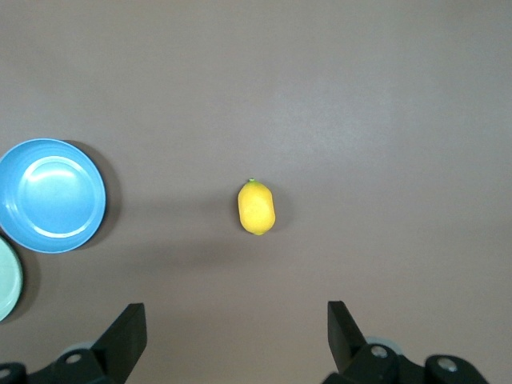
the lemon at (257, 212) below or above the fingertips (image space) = above
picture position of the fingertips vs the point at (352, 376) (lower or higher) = higher
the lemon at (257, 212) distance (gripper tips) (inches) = 12.3
